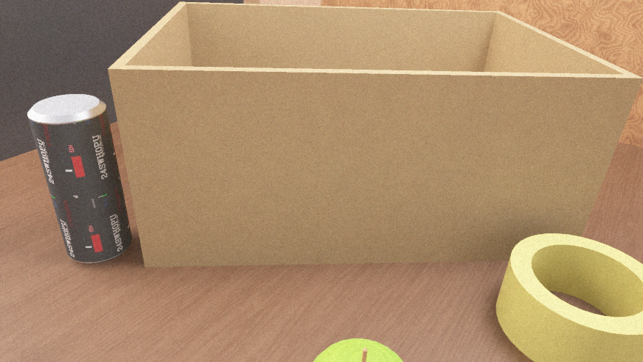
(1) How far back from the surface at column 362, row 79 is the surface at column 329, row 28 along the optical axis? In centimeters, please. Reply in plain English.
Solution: Just about 22.6 cm.
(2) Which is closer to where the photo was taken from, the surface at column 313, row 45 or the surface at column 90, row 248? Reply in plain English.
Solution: That's the surface at column 90, row 248.
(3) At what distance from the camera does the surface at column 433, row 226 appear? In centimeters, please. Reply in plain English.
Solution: The surface at column 433, row 226 sits about 40.0 cm away.
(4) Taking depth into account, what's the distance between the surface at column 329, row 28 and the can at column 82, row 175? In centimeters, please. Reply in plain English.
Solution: 32.8 cm
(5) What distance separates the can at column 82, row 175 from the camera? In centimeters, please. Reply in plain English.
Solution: Roughly 35.5 cm.
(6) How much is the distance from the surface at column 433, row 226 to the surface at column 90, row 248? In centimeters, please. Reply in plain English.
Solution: Around 28.6 cm.
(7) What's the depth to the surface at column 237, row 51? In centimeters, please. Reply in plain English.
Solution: The surface at column 237, row 51 sits about 56.2 cm away.
